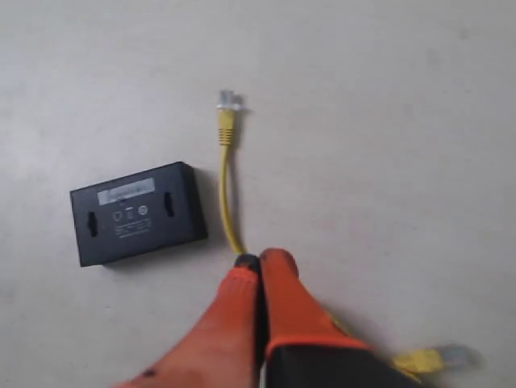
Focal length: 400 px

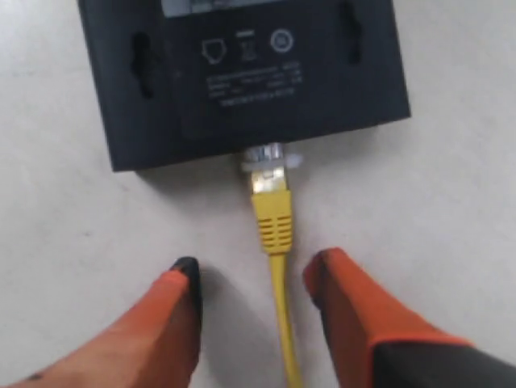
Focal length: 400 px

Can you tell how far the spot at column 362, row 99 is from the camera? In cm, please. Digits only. 11.1
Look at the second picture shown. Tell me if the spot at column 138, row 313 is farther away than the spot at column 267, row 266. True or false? false
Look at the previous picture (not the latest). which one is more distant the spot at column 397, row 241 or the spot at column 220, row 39 spot at column 220, row 39
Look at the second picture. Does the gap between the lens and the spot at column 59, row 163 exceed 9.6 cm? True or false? true
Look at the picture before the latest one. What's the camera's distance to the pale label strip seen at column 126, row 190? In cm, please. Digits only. 26.8
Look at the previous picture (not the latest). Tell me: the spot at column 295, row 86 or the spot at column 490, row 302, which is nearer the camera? spot at column 490, row 302
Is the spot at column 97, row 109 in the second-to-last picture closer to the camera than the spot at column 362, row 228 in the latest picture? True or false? false
